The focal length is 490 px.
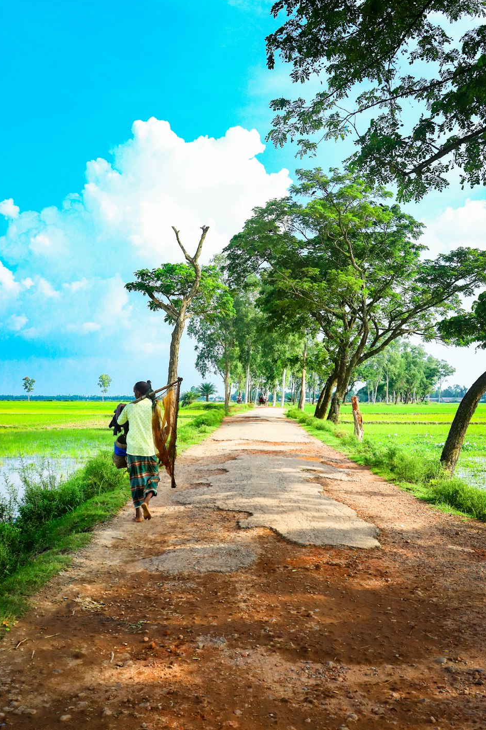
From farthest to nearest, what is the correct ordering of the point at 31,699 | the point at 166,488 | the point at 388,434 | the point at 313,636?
the point at 388,434 → the point at 166,488 → the point at 313,636 → the point at 31,699

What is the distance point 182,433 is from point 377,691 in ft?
45.7

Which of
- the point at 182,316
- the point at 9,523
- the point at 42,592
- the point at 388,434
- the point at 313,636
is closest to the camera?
the point at 313,636

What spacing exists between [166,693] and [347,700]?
3.37ft

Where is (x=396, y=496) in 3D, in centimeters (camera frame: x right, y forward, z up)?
(269, 859, -230)

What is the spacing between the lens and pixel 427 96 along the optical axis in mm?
8243

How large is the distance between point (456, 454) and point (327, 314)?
13907mm

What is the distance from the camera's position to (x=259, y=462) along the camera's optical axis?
442 inches

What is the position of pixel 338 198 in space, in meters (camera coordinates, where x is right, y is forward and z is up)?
(3.61, 18.45, 6.33)

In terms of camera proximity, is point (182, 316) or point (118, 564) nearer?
point (118, 564)

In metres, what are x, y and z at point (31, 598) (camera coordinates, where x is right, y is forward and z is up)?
(-1.76, 4.05, -1.93)

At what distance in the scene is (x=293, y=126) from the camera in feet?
28.2

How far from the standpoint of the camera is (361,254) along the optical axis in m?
21.3

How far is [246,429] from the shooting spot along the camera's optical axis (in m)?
20.5

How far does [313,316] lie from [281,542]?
1923 cm

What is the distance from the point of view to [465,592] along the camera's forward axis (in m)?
4.49

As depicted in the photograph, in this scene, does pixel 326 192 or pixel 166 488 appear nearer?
pixel 166 488

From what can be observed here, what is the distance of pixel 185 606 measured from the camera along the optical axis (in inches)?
155

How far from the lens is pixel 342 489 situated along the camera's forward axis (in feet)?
28.9

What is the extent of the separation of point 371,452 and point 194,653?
10.4 meters

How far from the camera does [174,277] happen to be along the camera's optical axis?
16.6 metres

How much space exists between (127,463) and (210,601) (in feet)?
10.00

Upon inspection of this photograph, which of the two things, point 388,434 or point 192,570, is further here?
point 388,434
